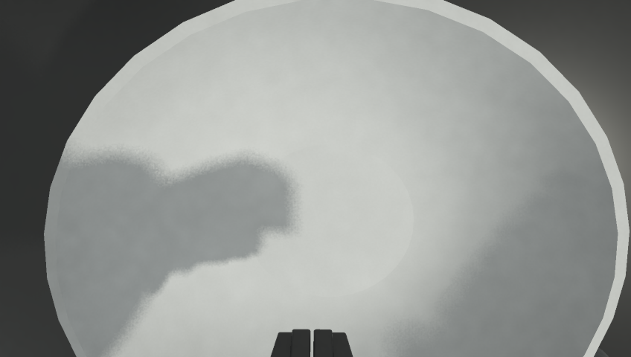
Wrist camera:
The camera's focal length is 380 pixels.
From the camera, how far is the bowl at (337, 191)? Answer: That's 0.151 m.
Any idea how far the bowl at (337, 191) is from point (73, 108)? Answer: ~0.106 m
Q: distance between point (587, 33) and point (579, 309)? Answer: They're about 0.095 m apart.
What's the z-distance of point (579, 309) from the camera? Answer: Roughly 0.119 m.
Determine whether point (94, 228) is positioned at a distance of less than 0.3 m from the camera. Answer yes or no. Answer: Yes
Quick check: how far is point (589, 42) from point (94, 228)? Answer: Straight line: 0.179 m.
